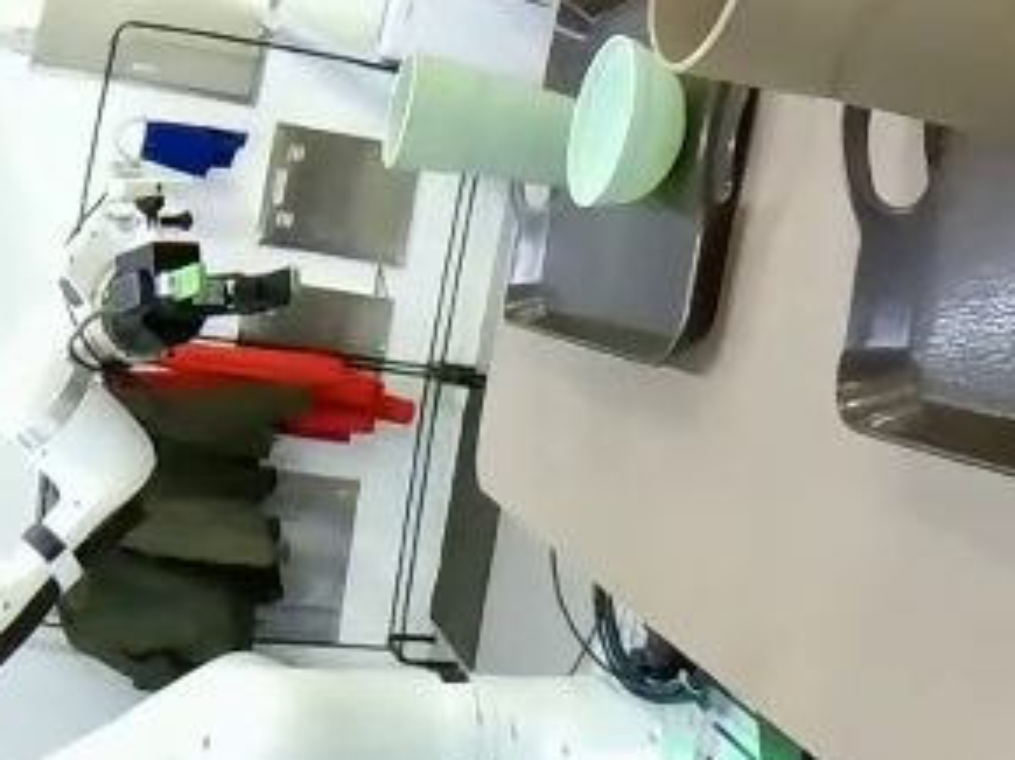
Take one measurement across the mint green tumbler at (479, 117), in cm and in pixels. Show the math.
Real span ≈ 7.6 cm
Opposite edges: (473, 174), (484, 70)
Span in pixels = sqrt((484 - 473)^2 + (174 - 70)^2) = 105 px
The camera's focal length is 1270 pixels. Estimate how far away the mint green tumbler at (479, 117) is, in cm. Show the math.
Distance from the camera = focal length * real span / span in pixels = 1270 * 7.6 / 105 = 91.9 cm
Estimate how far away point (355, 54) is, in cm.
408.5
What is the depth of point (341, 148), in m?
4.147
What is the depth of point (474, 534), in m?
4.525
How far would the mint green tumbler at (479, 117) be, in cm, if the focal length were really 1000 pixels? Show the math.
Distance from the camera = focal length * real span / span in pixels = 1000 * 7.6 / 105 = 72.4 cm
